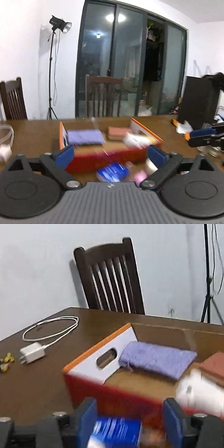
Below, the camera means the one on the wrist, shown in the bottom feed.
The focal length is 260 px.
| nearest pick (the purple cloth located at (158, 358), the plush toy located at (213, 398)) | The plush toy. |
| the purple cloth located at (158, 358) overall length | 143 mm. |
